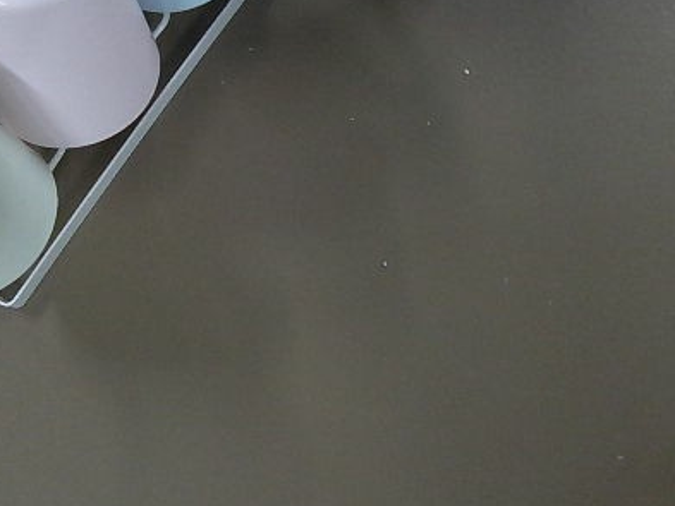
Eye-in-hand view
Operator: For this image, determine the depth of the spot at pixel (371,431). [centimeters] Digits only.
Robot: 39.8
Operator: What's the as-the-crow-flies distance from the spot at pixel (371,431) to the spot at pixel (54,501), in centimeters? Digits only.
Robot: 15.9
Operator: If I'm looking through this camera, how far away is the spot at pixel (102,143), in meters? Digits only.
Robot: 0.412
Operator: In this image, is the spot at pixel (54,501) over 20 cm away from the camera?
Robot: yes
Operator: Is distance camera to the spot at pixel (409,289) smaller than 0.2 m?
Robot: no
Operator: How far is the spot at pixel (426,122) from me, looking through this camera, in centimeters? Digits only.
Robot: 42.2
